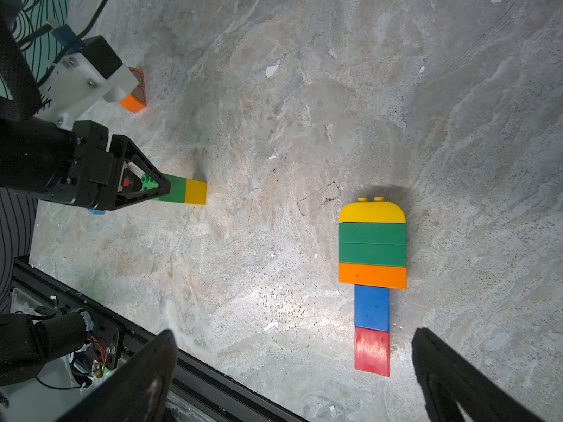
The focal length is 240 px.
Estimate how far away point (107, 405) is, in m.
0.063
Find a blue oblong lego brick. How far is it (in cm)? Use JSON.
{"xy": [372, 298], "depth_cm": 23.2}
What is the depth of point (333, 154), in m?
0.288
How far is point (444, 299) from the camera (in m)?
0.237
